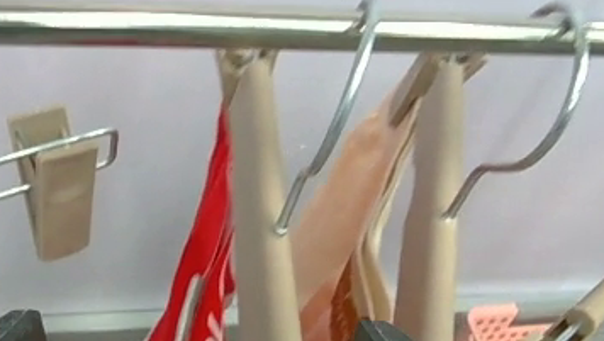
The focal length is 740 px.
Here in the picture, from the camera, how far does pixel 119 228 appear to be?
654 millimetres

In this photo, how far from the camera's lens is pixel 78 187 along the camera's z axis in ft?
0.784

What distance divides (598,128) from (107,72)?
46.0 centimetres

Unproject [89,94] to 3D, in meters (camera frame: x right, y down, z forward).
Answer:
(-0.159, -0.057, 0.538)

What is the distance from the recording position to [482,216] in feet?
2.591

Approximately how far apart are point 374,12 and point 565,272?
81.7cm

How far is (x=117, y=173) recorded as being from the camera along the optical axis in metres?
0.604

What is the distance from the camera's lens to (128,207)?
637 millimetres

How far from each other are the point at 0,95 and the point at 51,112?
308mm

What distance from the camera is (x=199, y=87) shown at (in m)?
0.562

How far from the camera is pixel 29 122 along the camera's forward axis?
23.7 centimetres

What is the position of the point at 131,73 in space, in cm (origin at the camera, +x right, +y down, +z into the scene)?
(-12.6, -7.1, 53.6)

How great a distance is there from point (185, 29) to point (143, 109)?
405mm

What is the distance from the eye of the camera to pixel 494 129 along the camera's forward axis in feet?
2.262

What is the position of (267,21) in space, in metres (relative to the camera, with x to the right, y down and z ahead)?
(-0.009, -0.035, 0.177)

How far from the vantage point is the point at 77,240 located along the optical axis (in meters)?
0.256
